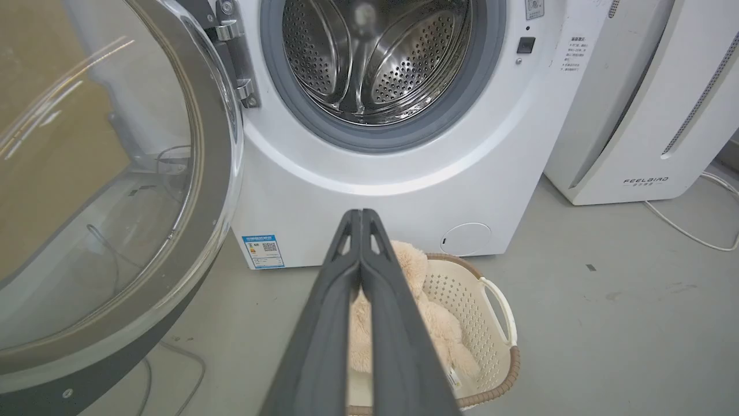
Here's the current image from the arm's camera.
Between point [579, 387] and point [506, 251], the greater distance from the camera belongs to point [506, 251].
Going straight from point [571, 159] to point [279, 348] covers thirty-seven inches.
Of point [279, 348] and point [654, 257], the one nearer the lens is point [279, 348].
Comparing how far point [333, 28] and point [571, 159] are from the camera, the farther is point [571, 159].
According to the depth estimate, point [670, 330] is twenty-one inches from the camera.
